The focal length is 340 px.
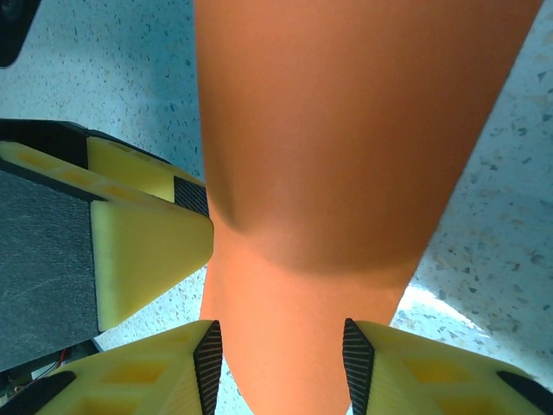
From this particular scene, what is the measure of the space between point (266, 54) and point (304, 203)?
5.7 cm

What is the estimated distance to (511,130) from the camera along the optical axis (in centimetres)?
8.3

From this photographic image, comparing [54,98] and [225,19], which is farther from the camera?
[54,98]

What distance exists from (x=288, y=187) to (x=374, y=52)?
0.180ft

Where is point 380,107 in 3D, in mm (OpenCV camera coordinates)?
(32, -32, 104)

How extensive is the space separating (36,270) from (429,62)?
0.114 metres

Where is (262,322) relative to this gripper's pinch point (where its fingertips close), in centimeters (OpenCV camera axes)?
(-0.9, 1.8, 6.8)

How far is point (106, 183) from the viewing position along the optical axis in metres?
0.097

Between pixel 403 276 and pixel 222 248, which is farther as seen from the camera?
pixel 222 248

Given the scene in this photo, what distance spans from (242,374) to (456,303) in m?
0.126

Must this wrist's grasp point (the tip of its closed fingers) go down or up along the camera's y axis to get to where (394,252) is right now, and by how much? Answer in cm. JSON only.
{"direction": "up", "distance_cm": 2.1}

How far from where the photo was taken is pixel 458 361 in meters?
0.066

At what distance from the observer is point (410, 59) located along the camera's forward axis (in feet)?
0.314

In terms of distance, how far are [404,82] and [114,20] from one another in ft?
0.628

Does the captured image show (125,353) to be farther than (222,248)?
No

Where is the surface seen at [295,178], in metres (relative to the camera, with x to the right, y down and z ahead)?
(0.007, -0.012, 0.128)

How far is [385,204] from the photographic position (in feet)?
0.356

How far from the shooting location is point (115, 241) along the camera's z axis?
84mm

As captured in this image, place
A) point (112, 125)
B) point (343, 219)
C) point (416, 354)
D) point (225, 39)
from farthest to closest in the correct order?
point (112, 125), point (225, 39), point (343, 219), point (416, 354)

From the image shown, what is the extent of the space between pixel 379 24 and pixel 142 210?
8.6cm

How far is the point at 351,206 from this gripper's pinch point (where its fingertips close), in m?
0.049

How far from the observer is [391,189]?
10.6cm

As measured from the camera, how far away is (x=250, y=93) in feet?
0.442

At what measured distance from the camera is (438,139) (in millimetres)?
95

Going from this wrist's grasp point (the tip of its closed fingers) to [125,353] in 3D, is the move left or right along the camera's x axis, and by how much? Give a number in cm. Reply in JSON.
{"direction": "left", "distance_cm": 3.3}

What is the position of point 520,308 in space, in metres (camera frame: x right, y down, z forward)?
(0.065, 0.026, 0.089)

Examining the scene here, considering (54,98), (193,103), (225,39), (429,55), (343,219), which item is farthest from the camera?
(54,98)
